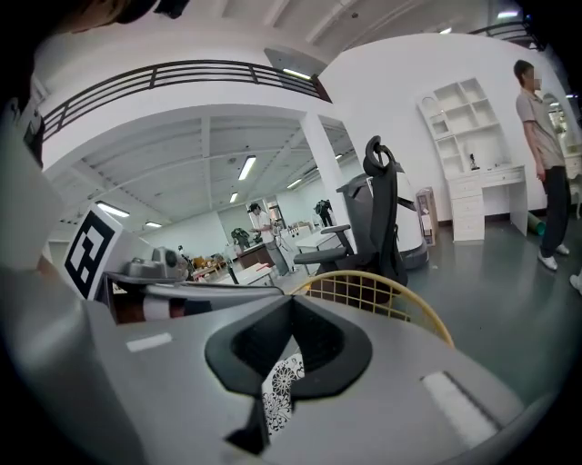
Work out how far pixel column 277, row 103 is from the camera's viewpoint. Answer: Looking through the camera, pixel column 277, row 103 is about 1.49 m away.
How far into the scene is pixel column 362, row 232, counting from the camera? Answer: In this image, the depth of pixel column 362, row 232 is roughly 1.30 m.
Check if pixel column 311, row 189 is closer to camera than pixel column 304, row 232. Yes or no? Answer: no
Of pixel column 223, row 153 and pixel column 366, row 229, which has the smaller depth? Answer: Comparing pixel column 223, row 153 and pixel column 366, row 229, the smaller distance from the camera belongs to pixel column 366, row 229.
